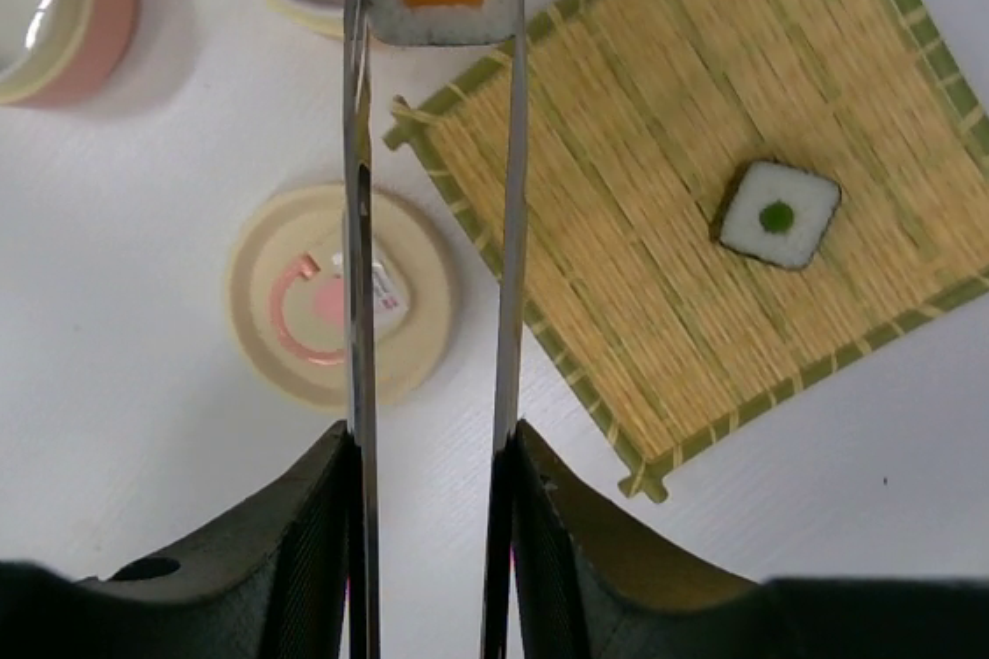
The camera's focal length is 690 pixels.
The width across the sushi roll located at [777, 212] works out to 42 millimeters.
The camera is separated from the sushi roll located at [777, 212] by 292 millimeters.
